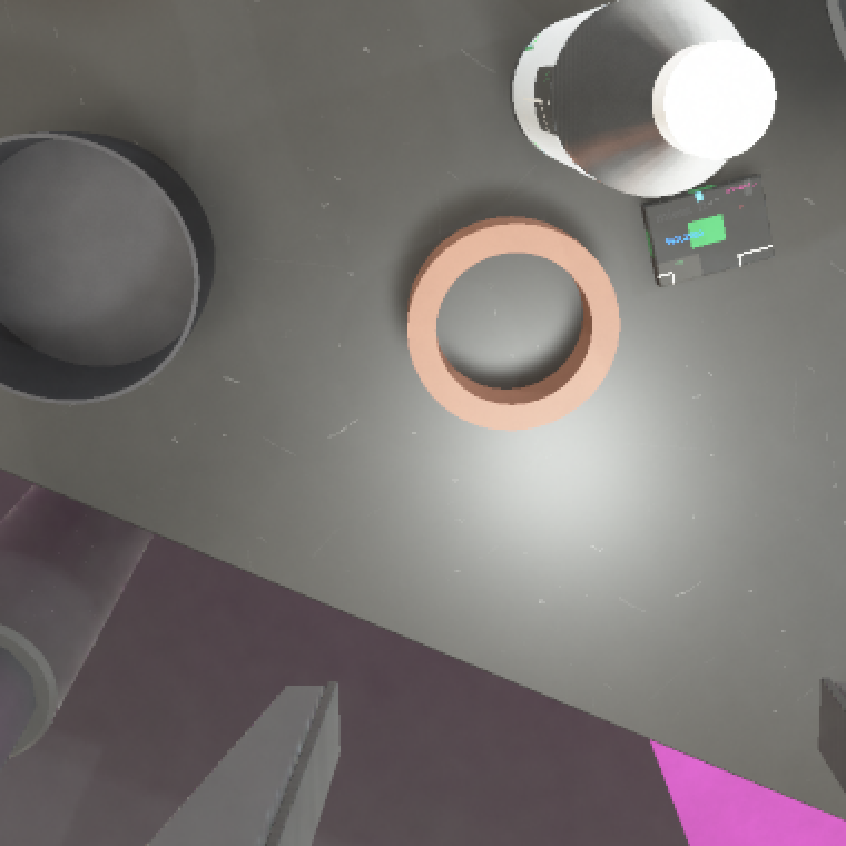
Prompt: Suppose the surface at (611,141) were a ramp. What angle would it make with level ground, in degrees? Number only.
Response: 65

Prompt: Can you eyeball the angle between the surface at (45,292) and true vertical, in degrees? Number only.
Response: 90

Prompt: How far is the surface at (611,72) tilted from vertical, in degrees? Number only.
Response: 25

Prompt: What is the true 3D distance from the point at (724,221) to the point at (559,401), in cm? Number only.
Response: 12.0

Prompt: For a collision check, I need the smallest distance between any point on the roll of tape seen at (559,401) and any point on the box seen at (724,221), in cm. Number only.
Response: 2.5

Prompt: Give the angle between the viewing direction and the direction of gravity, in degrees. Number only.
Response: 21

